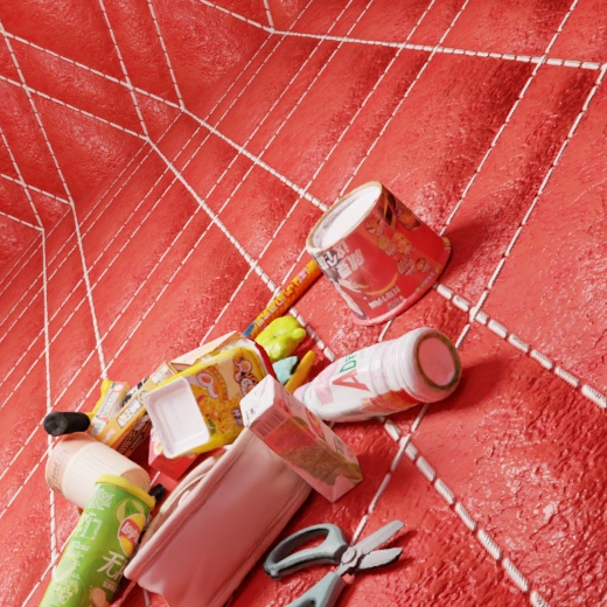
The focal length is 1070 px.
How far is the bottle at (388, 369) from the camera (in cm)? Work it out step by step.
Edge pixels: (306, 406), (457, 351)
Physical size ≈ 15.6 cm
Apparent size = √((457 − 306)² + (406 − 351)²) = 161 px
Depth = focal length × physical size ÷ apparent size = 1070 × 15.6 ÷ 161 = 103.7 cm
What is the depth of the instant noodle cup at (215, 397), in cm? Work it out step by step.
Edge pixels: (153, 439), (271, 364)
Physical size ≈ 15.2 cm
Apparent size = √((271 − 153)² + (439 − 364)²) = 140 px
Depth = focal length × physical size ÷ apparent size = 1070 × 15.2 ÷ 140 = 116.2 cm
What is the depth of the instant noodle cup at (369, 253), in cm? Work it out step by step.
Edge pixels: (341, 197), (417, 300)
Physical size ≈ 14.2 cm
Apparent size = √((417 − 341)² + (300 − 197)²) = 128 px
Depth = focal length × physical size ÷ apparent size = 1070 × 14.2 ÷ 128 = 118.7 cm
